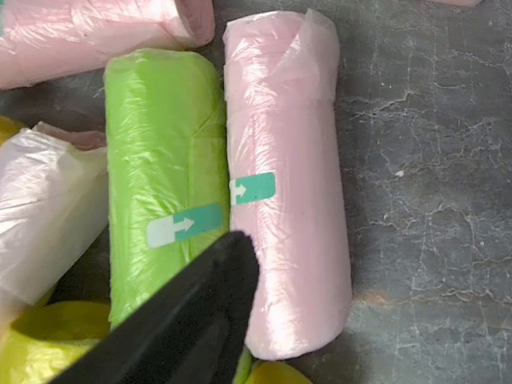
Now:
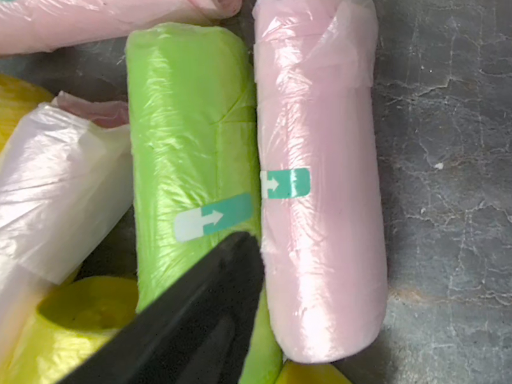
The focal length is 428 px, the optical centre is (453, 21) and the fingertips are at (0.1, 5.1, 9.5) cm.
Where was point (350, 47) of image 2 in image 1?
[312, 62]
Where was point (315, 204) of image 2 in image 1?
[280, 205]
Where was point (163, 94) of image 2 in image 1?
[139, 112]
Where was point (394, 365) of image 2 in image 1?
[361, 368]
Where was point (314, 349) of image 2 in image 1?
[279, 343]
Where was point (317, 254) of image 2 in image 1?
[282, 251]
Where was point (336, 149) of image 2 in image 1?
[299, 155]
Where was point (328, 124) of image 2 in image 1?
[291, 131]
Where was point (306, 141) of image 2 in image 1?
[271, 148]
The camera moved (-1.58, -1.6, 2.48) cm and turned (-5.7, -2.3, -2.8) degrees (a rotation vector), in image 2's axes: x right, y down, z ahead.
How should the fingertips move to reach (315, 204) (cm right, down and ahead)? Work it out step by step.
Same point in image 1: (280, 205)
Lens distortion: small
With the camera's turn undone = (280, 205) rotated by (5.7, 2.3, 2.8) degrees = (298, 146)
Parallax in y = 146 - 204 = -58 px
Pixels from centre = 146 - 21 = 125 px
Depth = (focal length * move down - pixels from centre * move ahead) / parallax = (428 * (-1.6) - 125 * 2.48) / (-58) = (-684.8 - 310) / (-58) = -994.8 / (-58) = 17.2 cm
Right of the camera: about -5.5 cm
Down from the camera: about 6.8 cm
From the fingertips = (right, down, depth) - fingertips = (-5.5, 6.8, 17.2) - (0.1, 5.1, 9.5) = (-5.6, 1.7, 7.7) cm
Between the fingers? no
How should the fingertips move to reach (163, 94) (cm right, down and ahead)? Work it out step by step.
Same point in image 1: (139, 112)
Lens distortion: small
With the camera's turn undone = (139, 112) rotated by (5.7, 2.3, 2.8) degrees = (166, 52)
Parallax in y = 52 - 94 = -42 px
Pixels from centre = 52 - 21 = 31 px
Depth = (focal length * move down - pixels from centre * move ahead) / parallax = (428 * (-1.6) - 31 * 2.48) / (-42) = (-684.8 - 76.88) / (-42) = -761.68 / (-42) = 18.1 cm
Right of the camera: about -12.3 cm
Down from the camera: about 2.9 cm
From the fingertips = (right, down, depth) - fingertips = (-12.3, 2.9, 18.1) - (0.1, 5.1, 9.5) = (-12.4, -2.2, 8.6) cm
Between the fingers? no
